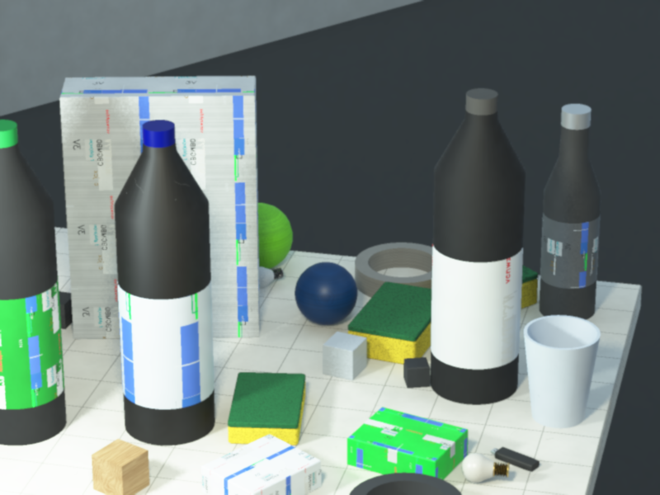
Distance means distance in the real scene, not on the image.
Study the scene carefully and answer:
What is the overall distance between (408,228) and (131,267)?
2.468 meters

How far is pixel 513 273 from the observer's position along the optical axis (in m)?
2.126

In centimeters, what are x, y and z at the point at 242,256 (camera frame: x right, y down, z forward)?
(-9.0, 1.0, 226.4)

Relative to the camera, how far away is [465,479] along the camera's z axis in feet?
6.688

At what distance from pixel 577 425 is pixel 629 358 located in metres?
1.842

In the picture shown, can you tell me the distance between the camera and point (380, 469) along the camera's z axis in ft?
6.710

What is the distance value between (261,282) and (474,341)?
34.1 cm

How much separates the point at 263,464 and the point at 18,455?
0.806 ft

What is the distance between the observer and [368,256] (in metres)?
2.429

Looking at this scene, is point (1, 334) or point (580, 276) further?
point (580, 276)

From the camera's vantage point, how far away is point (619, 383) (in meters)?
2.248

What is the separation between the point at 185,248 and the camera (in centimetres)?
201.8

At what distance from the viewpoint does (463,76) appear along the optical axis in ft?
17.333

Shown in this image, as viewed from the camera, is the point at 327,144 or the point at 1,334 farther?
the point at 327,144

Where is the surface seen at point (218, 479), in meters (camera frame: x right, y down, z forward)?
(-0.101, 0.211, 1.994)

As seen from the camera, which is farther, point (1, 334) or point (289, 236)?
point (289, 236)

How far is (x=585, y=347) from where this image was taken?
208.3cm

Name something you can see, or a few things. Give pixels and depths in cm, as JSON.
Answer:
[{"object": "bottle", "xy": [477, 259], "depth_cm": 210.3}, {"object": "bulb", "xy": [269, 275], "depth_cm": 240.4}]
